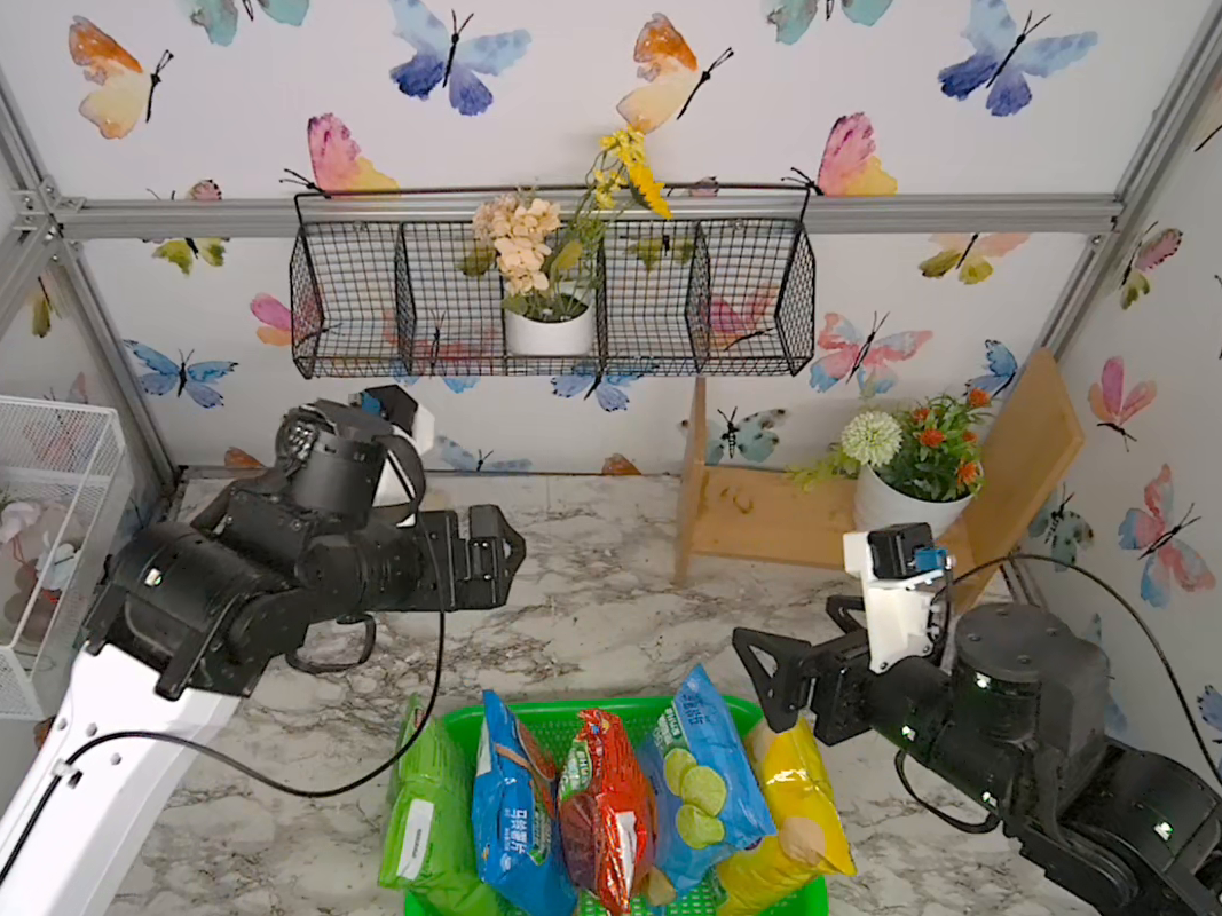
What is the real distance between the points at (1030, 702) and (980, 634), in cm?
4.1
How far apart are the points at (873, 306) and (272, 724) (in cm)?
87.6
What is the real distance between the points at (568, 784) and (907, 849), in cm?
40.0
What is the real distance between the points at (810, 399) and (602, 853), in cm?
71.7
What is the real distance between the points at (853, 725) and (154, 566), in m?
0.440
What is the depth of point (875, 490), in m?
0.969
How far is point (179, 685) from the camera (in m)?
0.388
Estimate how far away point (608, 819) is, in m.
0.693
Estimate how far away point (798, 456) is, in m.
1.184
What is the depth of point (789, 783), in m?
0.737
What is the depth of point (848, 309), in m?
1.074
